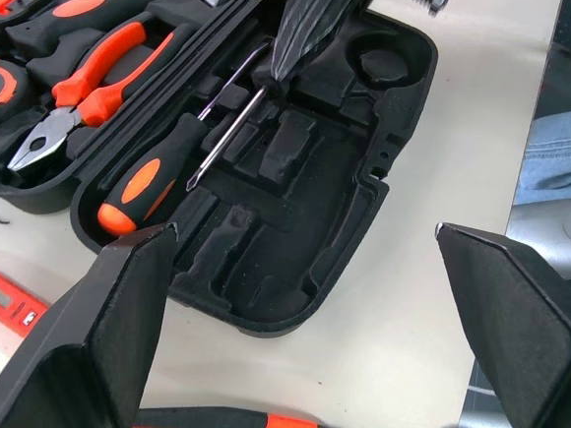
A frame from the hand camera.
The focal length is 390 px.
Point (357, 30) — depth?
27.7 cm
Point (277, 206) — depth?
22.0 cm
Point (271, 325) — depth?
17.3 cm
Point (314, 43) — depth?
21.9 cm
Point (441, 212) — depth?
23.3 cm
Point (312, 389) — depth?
18.2 cm
